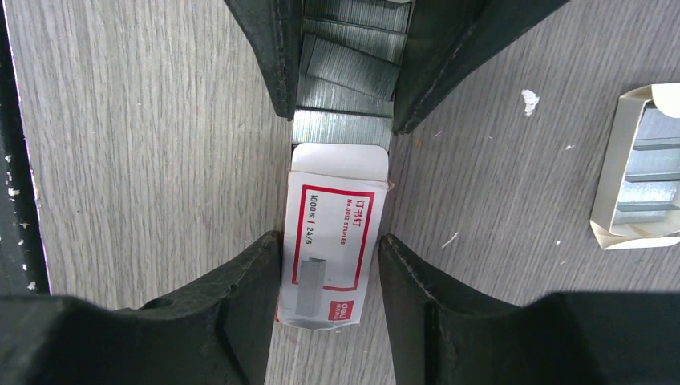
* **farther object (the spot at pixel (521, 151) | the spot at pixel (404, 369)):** The spot at pixel (521, 151).
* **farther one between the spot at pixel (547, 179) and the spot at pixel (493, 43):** The spot at pixel (547, 179).
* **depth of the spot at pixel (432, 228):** 6 inches.
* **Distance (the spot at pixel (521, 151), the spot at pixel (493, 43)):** 3 inches.
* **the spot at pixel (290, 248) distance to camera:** 5 inches.
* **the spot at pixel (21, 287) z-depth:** 6 inches.
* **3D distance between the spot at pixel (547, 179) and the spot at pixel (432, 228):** 2 inches.
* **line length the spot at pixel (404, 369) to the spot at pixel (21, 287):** 7 inches.
